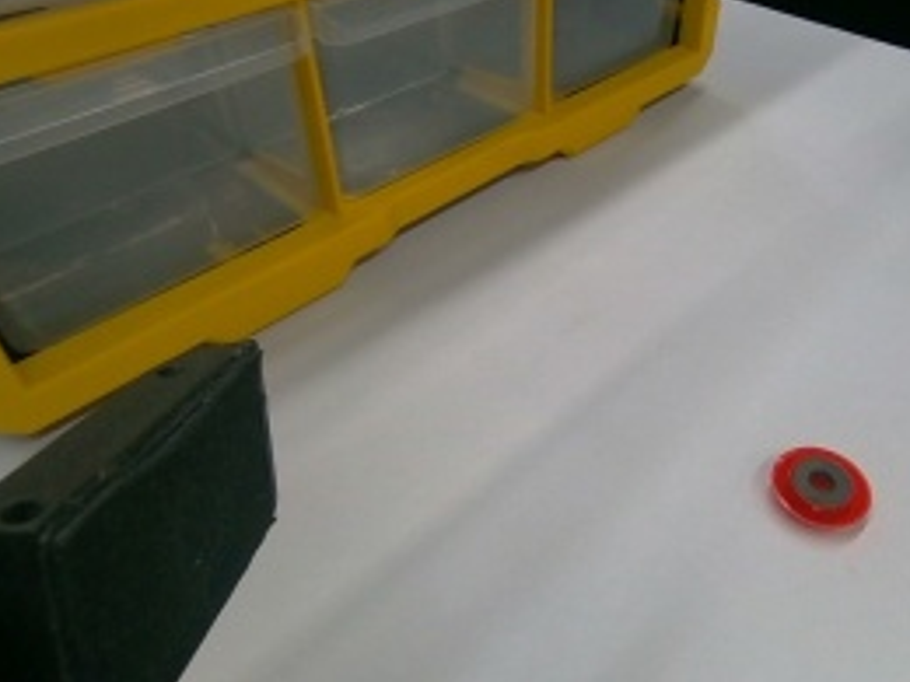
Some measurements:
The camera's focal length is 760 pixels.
1. How much distance separates the camera from the red disc? Use centimeters. Number only.
22.8
2. gripper aperture needed for the red disc? Use centimeters. Number only.
2.8
